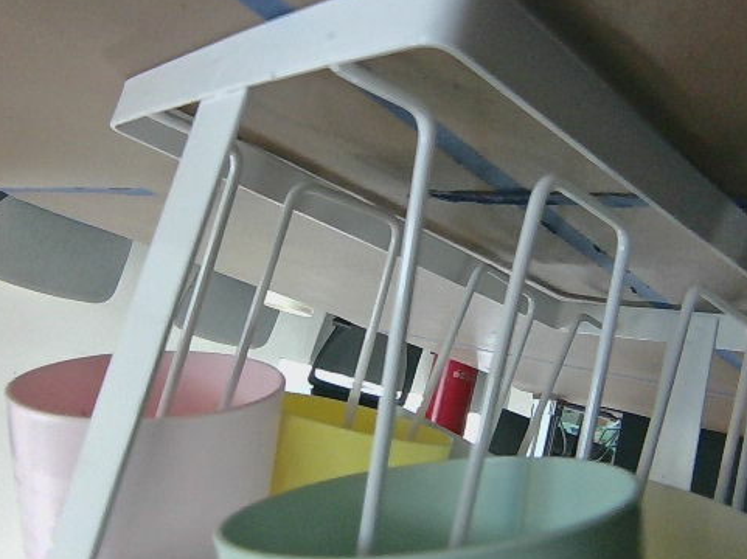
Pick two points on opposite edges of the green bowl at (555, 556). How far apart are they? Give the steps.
Actual size ~ 7.4 cm
Opposite edges: (221, 529), (639, 529)
Size in the image = 639 - 221 = 418 px
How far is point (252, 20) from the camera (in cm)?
15.0
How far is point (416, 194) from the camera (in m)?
0.142
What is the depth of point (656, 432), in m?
0.208
